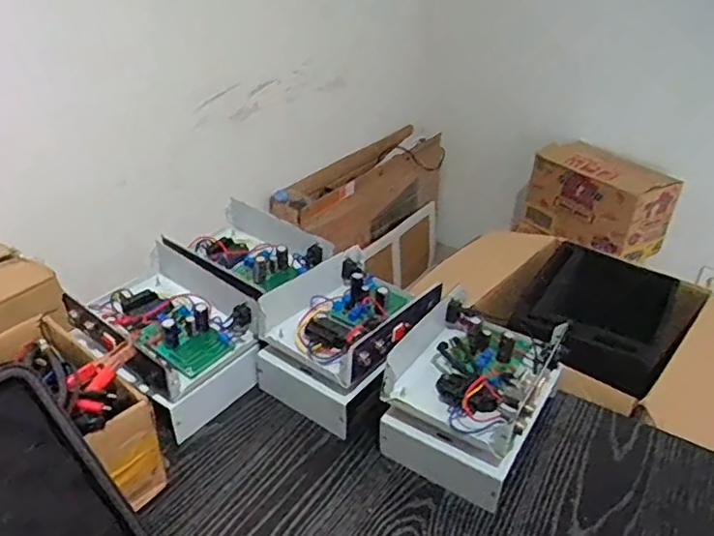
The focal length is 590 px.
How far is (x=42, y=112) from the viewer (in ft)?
5.030

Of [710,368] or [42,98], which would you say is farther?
[42,98]

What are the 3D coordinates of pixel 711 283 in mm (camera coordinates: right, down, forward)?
(1210, 54, 2014)

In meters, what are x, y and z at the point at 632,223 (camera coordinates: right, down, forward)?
(0.856, -0.140, 1.835)

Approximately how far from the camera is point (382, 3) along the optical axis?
1.494 m

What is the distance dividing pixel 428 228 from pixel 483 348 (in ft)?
5.329

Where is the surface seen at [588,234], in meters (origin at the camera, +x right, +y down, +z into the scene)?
(0.736, -0.106, 1.874)

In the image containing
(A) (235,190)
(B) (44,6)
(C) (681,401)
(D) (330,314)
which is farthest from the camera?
(A) (235,190)

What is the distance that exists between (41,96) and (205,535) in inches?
53.11

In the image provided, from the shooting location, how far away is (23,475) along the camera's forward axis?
0.410m

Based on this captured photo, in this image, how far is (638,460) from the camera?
69.7 cm

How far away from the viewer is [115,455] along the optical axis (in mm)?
564

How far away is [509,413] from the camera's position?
0.631m

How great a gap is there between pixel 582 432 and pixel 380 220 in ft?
4.683

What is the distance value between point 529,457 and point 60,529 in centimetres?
49.6

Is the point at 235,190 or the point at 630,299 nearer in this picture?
the point at 630,299

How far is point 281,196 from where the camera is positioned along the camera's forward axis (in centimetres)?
168.2

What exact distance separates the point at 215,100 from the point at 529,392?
129.1 centimetres

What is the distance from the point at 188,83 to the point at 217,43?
134mm

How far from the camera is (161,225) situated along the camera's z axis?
1.811 metres

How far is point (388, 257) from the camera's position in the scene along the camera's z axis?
224.6 cm

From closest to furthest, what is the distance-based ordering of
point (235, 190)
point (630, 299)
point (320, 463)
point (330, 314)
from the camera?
point (320, 463)
point (330, 314)
point (630, 299)
point (235, 190)

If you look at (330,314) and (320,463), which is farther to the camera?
(330,314)
